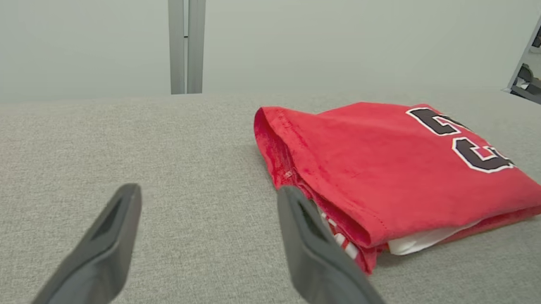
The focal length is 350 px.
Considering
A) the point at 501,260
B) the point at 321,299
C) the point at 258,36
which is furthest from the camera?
the point at 258,36

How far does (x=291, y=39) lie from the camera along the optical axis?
86.5 centimetres

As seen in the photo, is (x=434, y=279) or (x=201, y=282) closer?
(x=201, y=282)

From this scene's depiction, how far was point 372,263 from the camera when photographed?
0.243 metres

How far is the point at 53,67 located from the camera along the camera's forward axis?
0.681 m

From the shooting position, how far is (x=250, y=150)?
14.13 inches

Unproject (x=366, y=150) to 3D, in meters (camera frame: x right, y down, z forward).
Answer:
(0.081, -0.001, 0.319)

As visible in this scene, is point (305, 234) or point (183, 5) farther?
point (183, 5)

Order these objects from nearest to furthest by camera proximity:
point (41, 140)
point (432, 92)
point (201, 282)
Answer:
point (201, 282)
point (41, 140)
point (432, 92)

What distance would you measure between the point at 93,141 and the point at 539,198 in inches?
16.13

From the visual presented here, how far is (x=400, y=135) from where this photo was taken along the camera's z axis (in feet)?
1.103

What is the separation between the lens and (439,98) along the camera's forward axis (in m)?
0.584

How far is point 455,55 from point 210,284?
106.9cm

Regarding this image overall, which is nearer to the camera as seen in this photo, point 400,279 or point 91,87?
point 400,279

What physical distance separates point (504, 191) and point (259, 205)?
193 mm

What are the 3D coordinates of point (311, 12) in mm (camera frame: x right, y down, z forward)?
(89, -322, 847)

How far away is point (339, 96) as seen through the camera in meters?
0.556

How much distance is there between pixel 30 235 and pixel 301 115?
25.3 cm

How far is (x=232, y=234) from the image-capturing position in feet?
0.839

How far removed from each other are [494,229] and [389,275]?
0.396 feet

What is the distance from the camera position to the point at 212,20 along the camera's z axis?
76.8cm

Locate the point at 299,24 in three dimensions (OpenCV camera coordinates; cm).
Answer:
(6.2, -29.7, 85.2)

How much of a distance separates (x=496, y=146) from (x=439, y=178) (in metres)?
0.193
